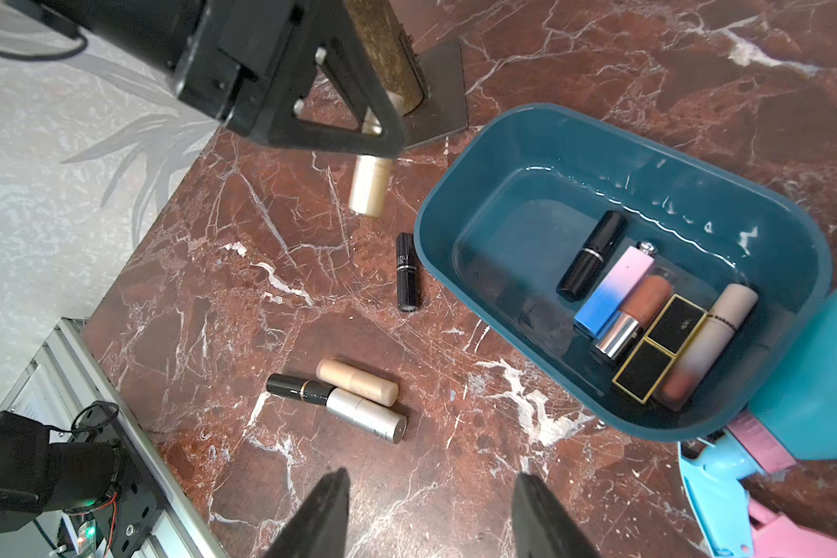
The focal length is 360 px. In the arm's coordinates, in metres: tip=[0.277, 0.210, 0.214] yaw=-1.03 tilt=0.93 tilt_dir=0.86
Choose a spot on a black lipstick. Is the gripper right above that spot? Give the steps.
Black lipstick: at (406, 271)
Spot straight below the gripper: (532, 464)
Error right in the image: about -0.101 m
Error up in the image: about 0.158 m
Image right, in the arm's axes = (cos(yaw), sin(yaw)) = (cos(-1.03), sin(-1.03)) = (0.515, -0.857)
Image up, in the arm's axes = (-sin(yaw), cos(yaw)) = (0.857, 0.515)
Move = error right * image right + error up * image up = -0.101 * (0.515, -0.857) + 0.158 * (0.857, 0.515) = (0.083, 0.168) m
Target = tip + move = (0.277, 0.210) + (0.083, 0.168) = (0.360, 0.378) m
Length of the move = sqrt(0.083^2 + 0.168^2) = 0.187 m
Lined up (within 0.02 m)? 0.187 >= 0.02, so no
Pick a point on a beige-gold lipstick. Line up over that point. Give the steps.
Beige-gold lipstick: at (368, 185)
Spot straight below the gripper: (532, 464)
Error right in the image: about -0.057 m
Error up in the image: about 0.139 m
Image right, in the arm's axes = (cos(yaw), sin(yaw)) = (cos(-1.03), sin(-1.03)) = (0.515, -0.857)
Image up, in the arm's axes = (-sin(yaw), cos(yaw)) = (0.857, 0.515)
Move = error right * image right + error up * image up = -0.057 * (0.515, -0.857) + 0.139 * (0.857, 0.515) = (0.090, 0.120) m
Target = tip + move = (0.277, 0.210) + (0.090, 0.120) = (0.367, 0.330) m
Length of the move = sqrt(0.090^2 + 0.120^2) = 0.150 m
Lined up already (within 0.02 m)? 0.150 >= 0.02, so no
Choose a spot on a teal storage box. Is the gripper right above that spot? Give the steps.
Teal storage box: at (508, 201)
Spot straight below the gripper: (532, 464)
Error right in the image: about 0.001 m
Error up in the image: about 0.217 m
Image right, in the arm's axes = (cos(yaw), sin(yaw)) = (cos(-1.03), sin(-1.03)) = (0.515, -0.857)
Image up, in the arm's axes = (-sin(yaw), cos(yaw)) = (0.857, 0.515)
Move = error right * image right + error up * image up = 0.001 * (0.515, -0.857) + 0.217 * (0.857, 0.515) = (0.186, 0.111) m
Target = tip + move = (0.277, 0.210) + (0.186, 0.111) = (0.463, 0.321) m
Length of the move = sqrt(0.186^2 + 0.111^2) = 0.217 m
Lined up (within 0.02 m)? 0.217 >= 0.02, so no
